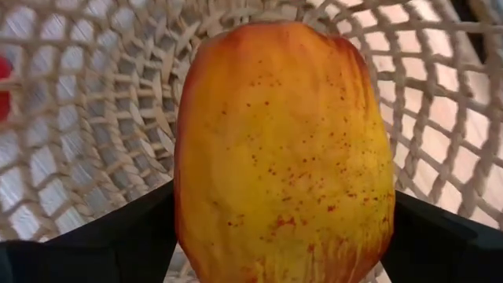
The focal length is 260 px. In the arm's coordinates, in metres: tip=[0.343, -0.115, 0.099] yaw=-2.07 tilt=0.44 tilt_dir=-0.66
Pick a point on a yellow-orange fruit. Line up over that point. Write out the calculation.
Yellow-orange fruit: at (283, 149)
Going straight down, the gripper lands at: (275, 186)
Gap right in the picture: about -0.005 m, ignoring height (the point only appears right of the landing spot because of the viewpoint)
Gap up in the picture: about 0.013 m
Picture right, in the arm's axes = (cos(yaw), sin(yaw)) = (cos(-2.07), sin(-2.07)) = (-0.479, -0.878)
Picture up, in the arm's axes = (-sin(yaw), cos(yaw)) = (0.878, -0.479)
Move = gap right * picture right + gap up * picture up = -0.005 * (-0.479, -0.878) + 0.013 * (0.878, -0.479) = (0.014, -0.002) m
Goal = tip + move = (0.343, -0.115) + (0.014, -0.002) = (0.357, -0.117) m
Length of the move = sqrt(0.014^2 + (-0.002)^2) = 0.014 m
Lined up before the move (within 0.02 m)? 0.014 < 0.02, so yes
